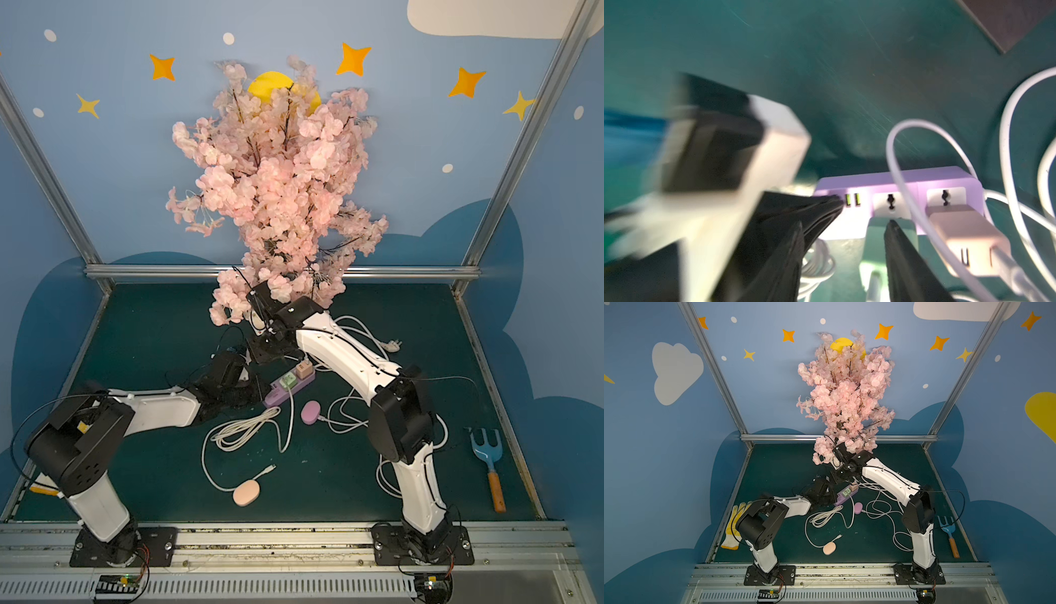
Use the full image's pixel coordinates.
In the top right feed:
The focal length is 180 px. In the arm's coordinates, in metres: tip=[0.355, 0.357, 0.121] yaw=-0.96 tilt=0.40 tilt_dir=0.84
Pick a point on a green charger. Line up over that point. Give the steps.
Green charger: at (876, 231)
Spot straight below the gripper: (855, 173)
Error right in the image ≈ 0.019 m
Error up in the image ≈ -0.025 m
Image right, in the arm's axes = (cos(yaw), sin(yaw)) = (cos(-0.96), sin(-0.96)) = (0.574, -0.819)
Image up, in the arm's axes = (-sin(yaw), cos(yaw)) = (0.819, 0.574)
Move = error right × image right + error up × image up = 0.019 × (0.574, -0.819) + (-0.025) × (0.819, 0.574) = (-0.010, -0.030) m
Goal = tip + move = (0.355, 0.357) + (-0.010, -0.030) = (0.345, 0.327) m
Length of the move = √((-0.010)² + (-0.030)²) = 0.032 m
Lined up already (within 0.02 m)? 0.032 ≥ 0.02, so no
